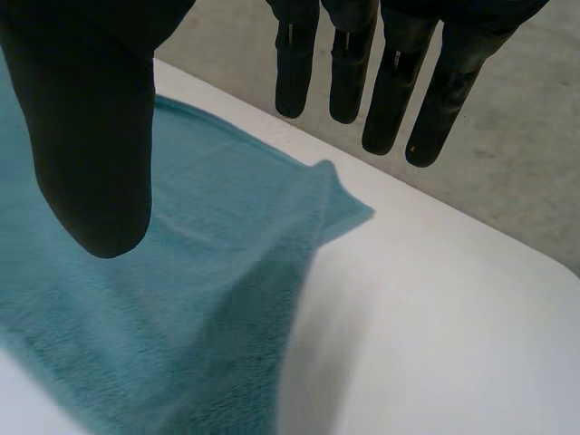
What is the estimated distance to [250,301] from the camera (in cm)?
28.2

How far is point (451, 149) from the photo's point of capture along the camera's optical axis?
62.6 centimetres

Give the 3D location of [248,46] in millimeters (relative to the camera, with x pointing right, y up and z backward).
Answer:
(-76, 334, -708)

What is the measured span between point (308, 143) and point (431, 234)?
0.926 ft

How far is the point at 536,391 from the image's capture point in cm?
30.7

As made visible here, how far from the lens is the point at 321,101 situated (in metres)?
0.689

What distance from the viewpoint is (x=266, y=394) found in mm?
221

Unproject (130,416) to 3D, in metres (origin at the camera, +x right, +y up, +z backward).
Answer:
(-0.082, -0.107, -0.187)

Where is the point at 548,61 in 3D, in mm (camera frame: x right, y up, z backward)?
(392, 230, -530)

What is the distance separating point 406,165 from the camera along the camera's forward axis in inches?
26.28

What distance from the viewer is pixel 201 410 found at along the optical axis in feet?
0.656

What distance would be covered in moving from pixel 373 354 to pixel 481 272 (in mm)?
269

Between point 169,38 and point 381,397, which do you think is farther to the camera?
point 169,38

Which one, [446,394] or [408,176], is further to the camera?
[408,176]

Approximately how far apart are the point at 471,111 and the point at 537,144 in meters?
0.115

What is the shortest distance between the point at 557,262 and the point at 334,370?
22.57 inches

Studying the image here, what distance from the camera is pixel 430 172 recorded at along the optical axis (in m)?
0.655

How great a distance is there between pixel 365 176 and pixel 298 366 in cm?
45.6

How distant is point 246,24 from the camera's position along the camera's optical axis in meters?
0.692

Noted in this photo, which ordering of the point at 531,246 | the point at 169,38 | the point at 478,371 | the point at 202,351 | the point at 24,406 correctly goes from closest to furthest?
1. the point at 24,406
2. the point at 202,351
3. the point at 478,371
4. the point at 531,246
5. the point at 169,38

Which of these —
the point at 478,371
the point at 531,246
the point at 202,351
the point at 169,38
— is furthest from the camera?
the point at 169,38

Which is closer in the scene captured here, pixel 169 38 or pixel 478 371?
pixel 478 371

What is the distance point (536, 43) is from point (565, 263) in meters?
0.369
